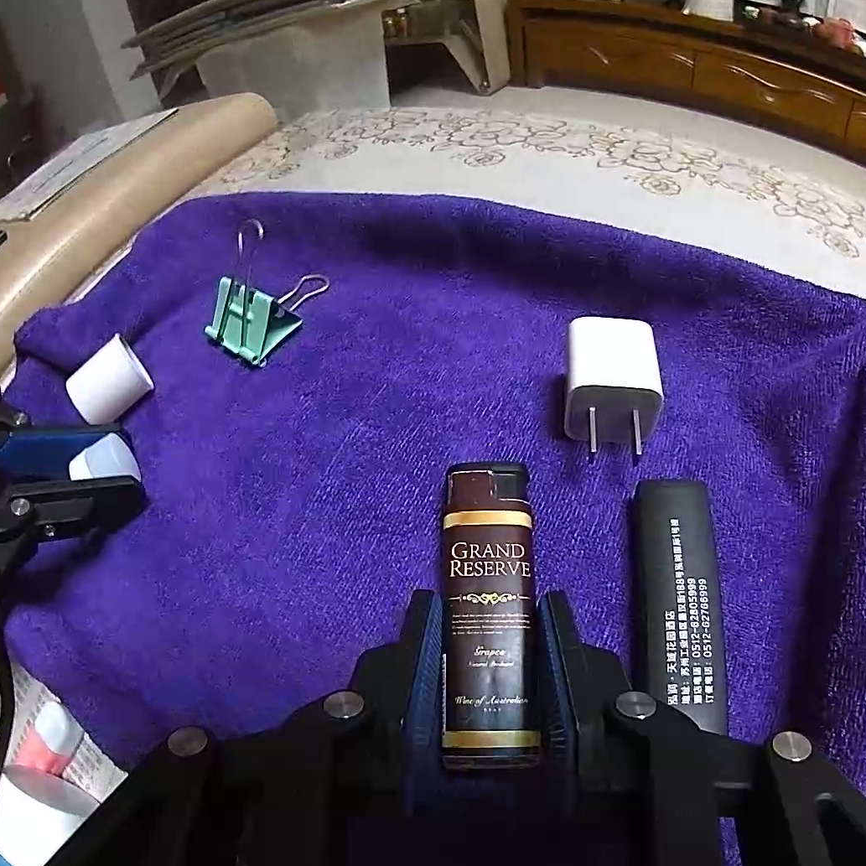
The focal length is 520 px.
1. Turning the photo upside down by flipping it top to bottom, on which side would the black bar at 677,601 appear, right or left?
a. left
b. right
b
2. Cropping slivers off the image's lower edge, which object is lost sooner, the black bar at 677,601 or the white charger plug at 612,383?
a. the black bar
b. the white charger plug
a
